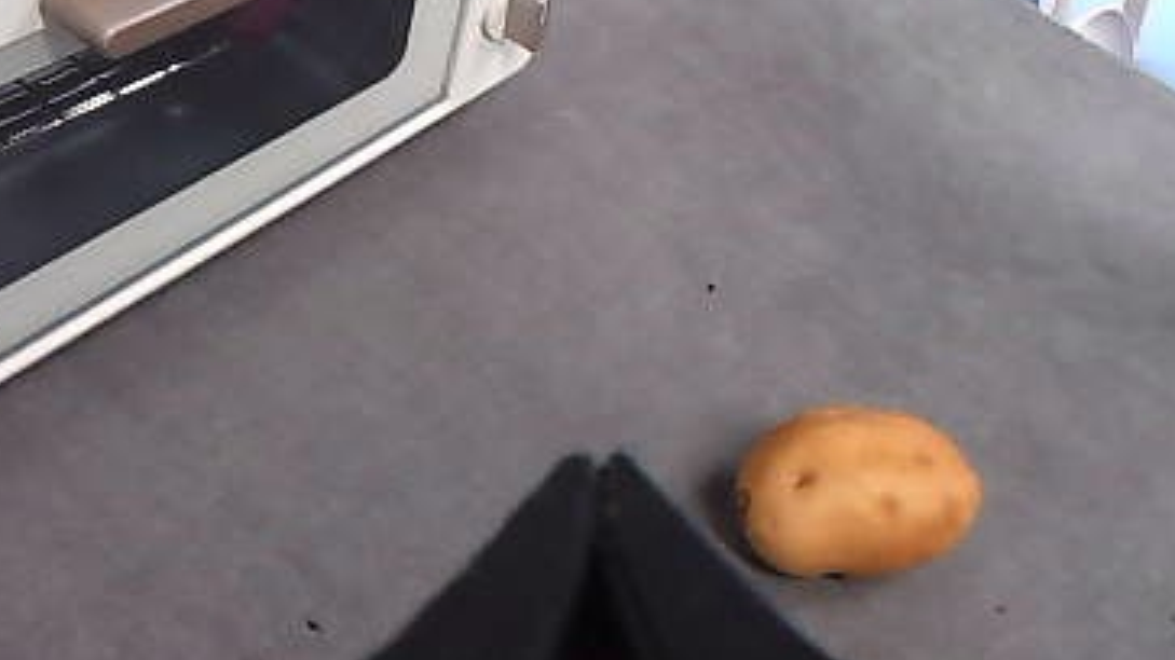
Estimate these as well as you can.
[request] Planning a pinch grasp on the potato: how wide is it?
Options: 0.277 meters | 0.061 meters | 0.028 meters | 0.130 meters
[reply] 0.061 meters
[request] length the potato please
Options: 0.092 meters | 0.064 meters
[reply] 0.092 meters
[request] Next: the taupe handle or the potato, which is closer to the camera?
Options: the taupe handle | the potato
[reply] the taupe handle
